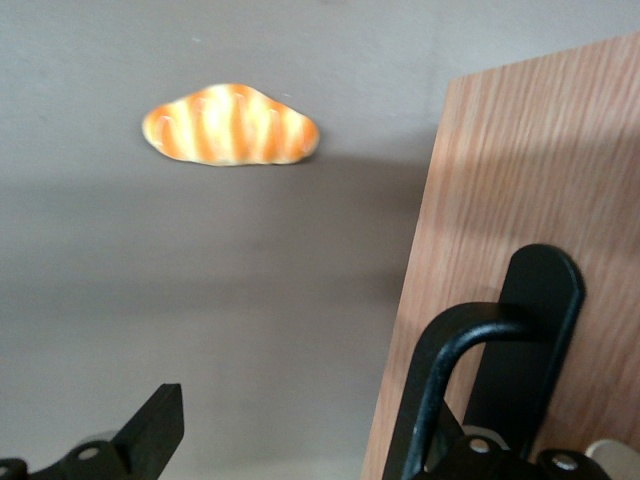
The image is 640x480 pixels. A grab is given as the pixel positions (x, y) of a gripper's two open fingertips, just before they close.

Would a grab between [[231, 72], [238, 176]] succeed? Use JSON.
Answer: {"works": true}

